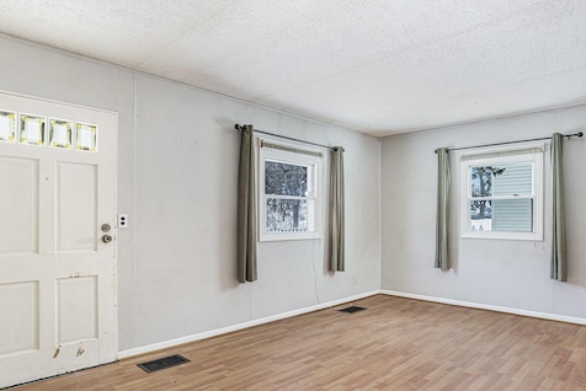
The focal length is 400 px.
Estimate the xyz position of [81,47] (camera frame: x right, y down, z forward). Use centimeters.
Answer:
(-165, -117, 341)

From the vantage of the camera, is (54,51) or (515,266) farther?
(515,266)

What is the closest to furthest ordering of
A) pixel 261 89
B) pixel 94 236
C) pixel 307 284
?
pixel 94 236, pixel 261 89, pixel 307 284

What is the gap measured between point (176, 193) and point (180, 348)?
4.91ft

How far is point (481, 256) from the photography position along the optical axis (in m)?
5.19

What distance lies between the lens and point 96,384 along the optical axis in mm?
3073

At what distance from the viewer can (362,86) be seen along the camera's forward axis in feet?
13.5

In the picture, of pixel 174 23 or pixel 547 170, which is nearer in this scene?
pixel 174 23

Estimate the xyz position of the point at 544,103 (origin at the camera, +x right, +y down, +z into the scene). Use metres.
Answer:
(2.94, -1.07, 4.45)

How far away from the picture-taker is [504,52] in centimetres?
316

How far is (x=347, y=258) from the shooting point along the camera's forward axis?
5871 mm

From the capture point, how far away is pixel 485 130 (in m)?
5.25

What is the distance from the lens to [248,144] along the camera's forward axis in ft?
14.7

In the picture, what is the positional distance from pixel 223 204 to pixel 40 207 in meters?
1.64

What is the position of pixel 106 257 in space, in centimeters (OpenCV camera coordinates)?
(-160, 55, 359)

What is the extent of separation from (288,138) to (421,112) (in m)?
1.73

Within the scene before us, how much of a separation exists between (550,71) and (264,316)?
12.9ft

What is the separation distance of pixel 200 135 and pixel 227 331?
210 centimetres

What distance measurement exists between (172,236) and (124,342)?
3.38ft

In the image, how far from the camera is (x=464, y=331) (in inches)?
163

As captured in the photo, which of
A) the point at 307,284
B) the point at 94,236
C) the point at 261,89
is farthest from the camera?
the point at 307,284

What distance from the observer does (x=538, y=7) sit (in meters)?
2.49
